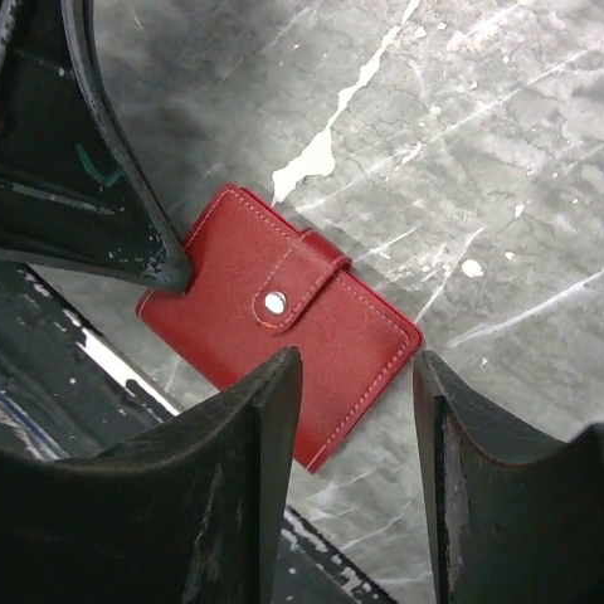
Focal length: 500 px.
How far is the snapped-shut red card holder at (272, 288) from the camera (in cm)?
21.1
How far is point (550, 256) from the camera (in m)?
0.193
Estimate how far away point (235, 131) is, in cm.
21.6
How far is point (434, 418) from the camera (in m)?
0.091
